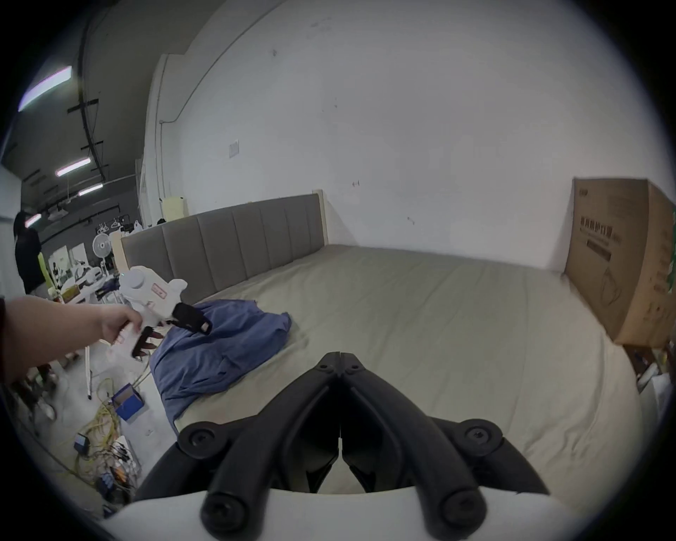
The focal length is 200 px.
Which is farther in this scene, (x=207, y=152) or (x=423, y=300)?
(x=207, y=152)

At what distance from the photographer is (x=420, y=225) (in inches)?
40.27

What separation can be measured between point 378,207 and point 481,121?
77.1 cm

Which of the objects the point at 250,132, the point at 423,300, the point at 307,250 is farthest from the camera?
the point at 250,132

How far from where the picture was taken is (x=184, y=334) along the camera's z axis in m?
0.477

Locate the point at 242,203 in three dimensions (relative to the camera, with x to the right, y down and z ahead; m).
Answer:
(-0.997, -0.711, 1.877)

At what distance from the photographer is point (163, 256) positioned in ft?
1.849

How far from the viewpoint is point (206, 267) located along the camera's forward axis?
0.729 m

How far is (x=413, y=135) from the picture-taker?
33.66 inches

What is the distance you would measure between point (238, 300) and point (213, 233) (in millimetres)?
320

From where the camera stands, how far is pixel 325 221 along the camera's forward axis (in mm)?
1376

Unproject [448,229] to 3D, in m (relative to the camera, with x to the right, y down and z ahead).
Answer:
(0.585, -0.218, 0.939)

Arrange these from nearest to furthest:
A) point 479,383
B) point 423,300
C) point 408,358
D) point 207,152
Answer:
point 479,383, point 408,358, point 423,300, point 207,152

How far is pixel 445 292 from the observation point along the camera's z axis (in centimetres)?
61.0

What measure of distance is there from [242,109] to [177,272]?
187.8 centimetres

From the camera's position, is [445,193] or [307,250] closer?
[445,193]

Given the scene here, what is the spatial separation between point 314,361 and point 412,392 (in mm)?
210

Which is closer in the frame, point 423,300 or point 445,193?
point 423,300

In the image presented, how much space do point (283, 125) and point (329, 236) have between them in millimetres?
980

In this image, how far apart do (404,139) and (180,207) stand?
4003mm

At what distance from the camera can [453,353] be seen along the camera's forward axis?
1.191 feet

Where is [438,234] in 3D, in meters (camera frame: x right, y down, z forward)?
(0.543, -0.198, 0.981)

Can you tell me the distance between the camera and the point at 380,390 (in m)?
0.072
